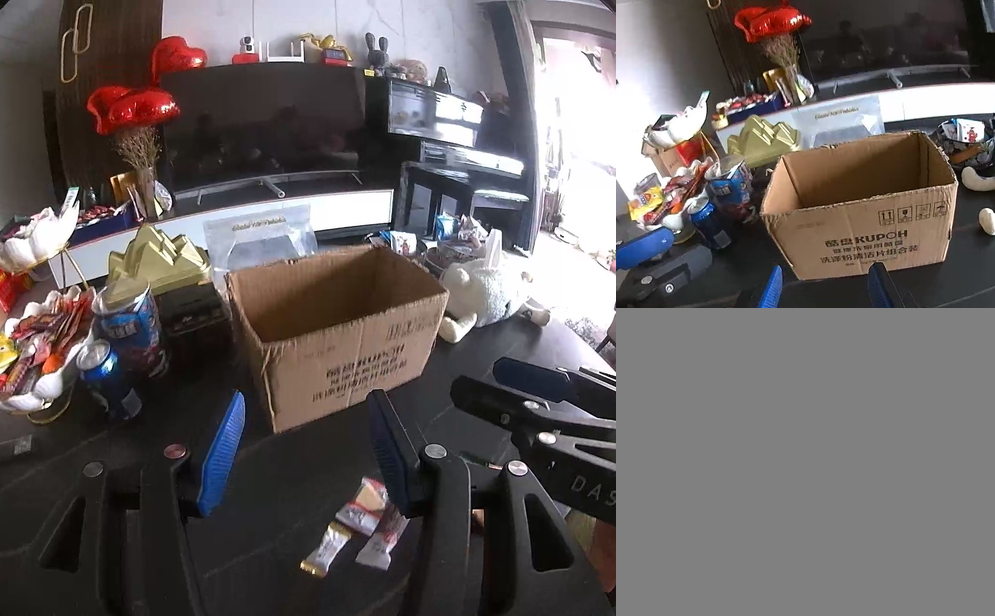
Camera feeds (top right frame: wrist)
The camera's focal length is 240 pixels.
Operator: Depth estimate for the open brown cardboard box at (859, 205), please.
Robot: 0.240 meters
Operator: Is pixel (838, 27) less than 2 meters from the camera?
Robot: yes
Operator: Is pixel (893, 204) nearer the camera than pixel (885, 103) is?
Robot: yes
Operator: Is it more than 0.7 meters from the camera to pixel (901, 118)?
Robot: yes
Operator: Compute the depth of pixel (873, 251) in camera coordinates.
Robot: 0.277 meters
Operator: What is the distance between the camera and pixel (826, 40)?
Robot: 1.511 meters
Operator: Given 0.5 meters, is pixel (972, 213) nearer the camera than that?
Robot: yes
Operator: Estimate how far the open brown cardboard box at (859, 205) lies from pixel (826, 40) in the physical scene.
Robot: 1.536 meters
